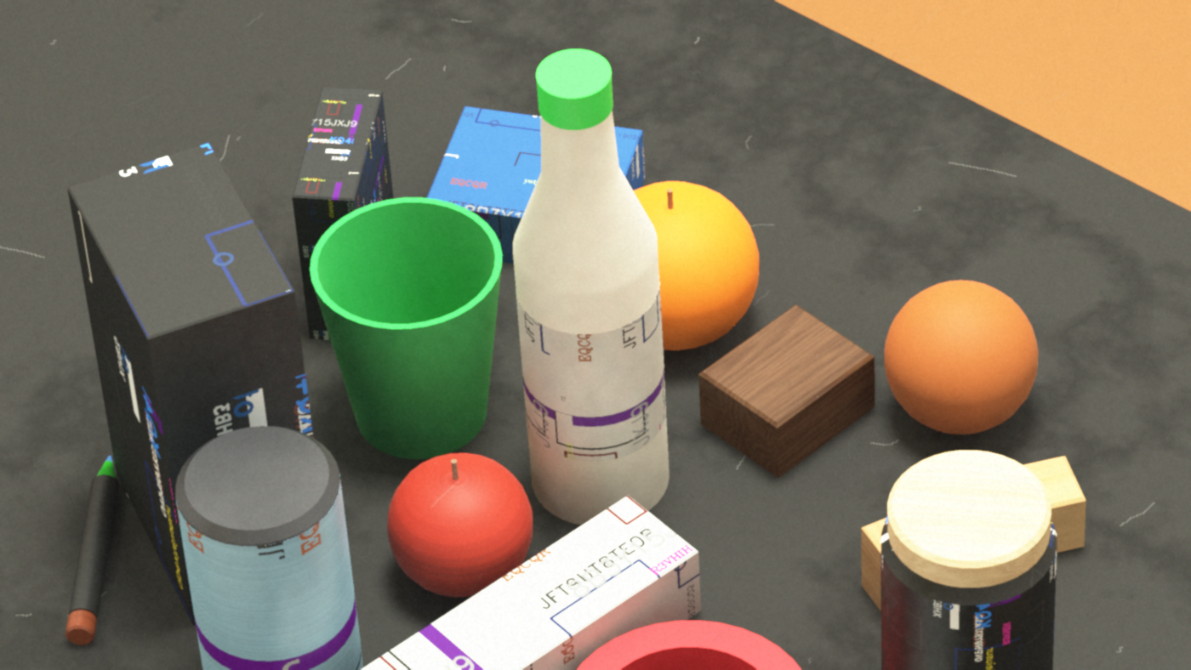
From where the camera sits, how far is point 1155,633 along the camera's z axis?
75.16 inches

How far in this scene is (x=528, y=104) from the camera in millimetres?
2170

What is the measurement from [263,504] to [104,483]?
186mm

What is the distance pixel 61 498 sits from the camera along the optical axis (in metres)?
2.00

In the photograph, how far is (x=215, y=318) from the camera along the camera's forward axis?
182.7 centimetres

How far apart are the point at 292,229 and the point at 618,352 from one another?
0.27 m

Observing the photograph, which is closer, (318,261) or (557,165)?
(557,165)

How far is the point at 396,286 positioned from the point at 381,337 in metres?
0.08

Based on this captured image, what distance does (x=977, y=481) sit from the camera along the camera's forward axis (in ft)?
5.79

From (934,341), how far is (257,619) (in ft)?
1.06

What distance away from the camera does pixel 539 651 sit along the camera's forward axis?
186.7cm

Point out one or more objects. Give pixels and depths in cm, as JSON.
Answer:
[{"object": "cup", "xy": [412, 320], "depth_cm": 202.5}, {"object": "jar", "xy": [968, 567], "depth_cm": 173.4}]

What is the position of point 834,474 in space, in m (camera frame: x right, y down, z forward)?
(0.104, 0.060, 1.985)

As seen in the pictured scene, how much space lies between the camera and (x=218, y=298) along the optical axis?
6.017 ft

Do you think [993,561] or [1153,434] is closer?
[993,561]

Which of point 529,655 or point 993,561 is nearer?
point 993,561

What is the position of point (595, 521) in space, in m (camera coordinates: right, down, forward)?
(0.000, 0.078, 1.919)

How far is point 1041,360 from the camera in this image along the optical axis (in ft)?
6.66
